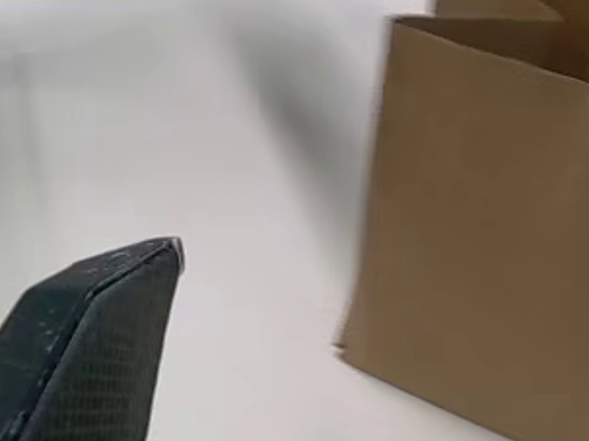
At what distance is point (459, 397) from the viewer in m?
0.284

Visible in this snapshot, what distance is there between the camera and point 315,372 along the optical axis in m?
0.311

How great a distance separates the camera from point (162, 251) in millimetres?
102

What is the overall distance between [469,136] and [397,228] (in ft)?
0.153

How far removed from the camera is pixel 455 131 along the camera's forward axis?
20.8 centimetres

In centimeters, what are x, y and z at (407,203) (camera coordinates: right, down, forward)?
(3.5, -0.5, 23.4)

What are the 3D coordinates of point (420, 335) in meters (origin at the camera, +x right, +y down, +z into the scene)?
(0.045, 0.040, 0.272)

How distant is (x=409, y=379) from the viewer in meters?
0.292

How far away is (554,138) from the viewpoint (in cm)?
19.3

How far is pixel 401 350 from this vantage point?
0.927ft

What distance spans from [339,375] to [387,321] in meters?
0.045

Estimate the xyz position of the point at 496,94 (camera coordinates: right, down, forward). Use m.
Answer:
(0.052, -0.033, 0.194)

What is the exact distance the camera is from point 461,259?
0.236 metres

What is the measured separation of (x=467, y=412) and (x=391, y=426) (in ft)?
0.097

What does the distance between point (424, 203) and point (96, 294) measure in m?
0.162

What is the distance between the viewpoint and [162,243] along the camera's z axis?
10.6 centimetres
